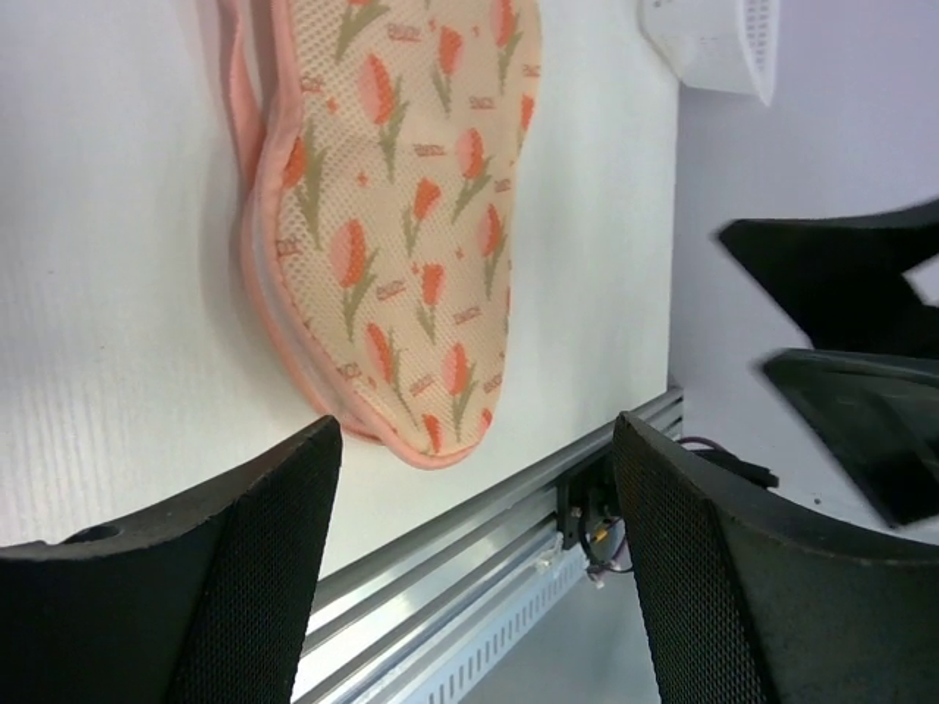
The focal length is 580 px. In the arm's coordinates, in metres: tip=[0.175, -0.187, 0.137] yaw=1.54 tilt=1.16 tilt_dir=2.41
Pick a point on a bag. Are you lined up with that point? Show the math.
Bag: at (376, 245)
Where the gripper would land if lowered straight down: (192, 384)
Gap right in the picture ≈ 0.073 m
Gap up in the picture ≈ 0.057 m
Picture right, in the arm's axes = (cos(yaw), sin(yaw)) = (cos(1.54), sin(1.54)) = (0.031, 1.000)
Picture up, in the arm's axes = (-sin(yaw), cos(yaw)) = (-1.000, 0.031)
Move = gap right · picture right + gap up · picture up = 0.073 · (0.031, 1.000) + 0.057 · (-1.000, 0.031) = (-0.055, 0.075) m
Goal = tip + move = (0.175, -0.187) + (-0.055, 0.075) = (0.120, -0.112) m
Length of the move = √((-0.055)² + 0.075²) = 0.093 m
Lined up (within 0.02 m)? 0.093 ≥ 0.02, so no
